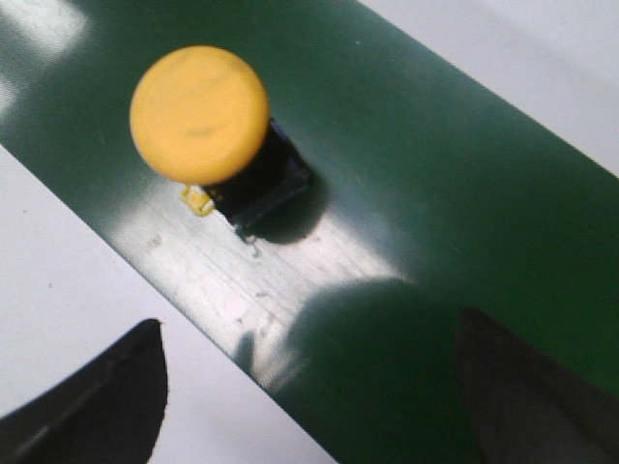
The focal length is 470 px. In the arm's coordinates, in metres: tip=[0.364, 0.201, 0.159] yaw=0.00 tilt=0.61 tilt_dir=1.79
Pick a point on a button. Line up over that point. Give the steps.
Button: at (200, 115)
Where the gripper would land: (340, 344)
Error right in the picture ≈ -0.023 m
Error up in the picture ≈ 0.056 m
Picture right, in the arm's axes = (cos(yaw), sin(yaw)) = (cos(0.00), sin(0.00)) = (1.000, 0.000)
Picture up, in the arm's axes = (-sin(yaw), cos(yaw)) = (0.000, 1.000)
Move = error right * picture right + error up * picture up = -0.023 * (1.000, 0.000) + 0.056 * (0.000, 1.000) = (-0.023, 0.056) m
Goal = tip + move = (0.364, 0.201) + (-0.023, 0.056) = (0.341, 0.257) m
Length of the move = sqrt((-0.023)^2 + 0.056^2) = 0.061 m
Lined up to begin with (within 0.02 m)? 0.061 >= 0.02, so no
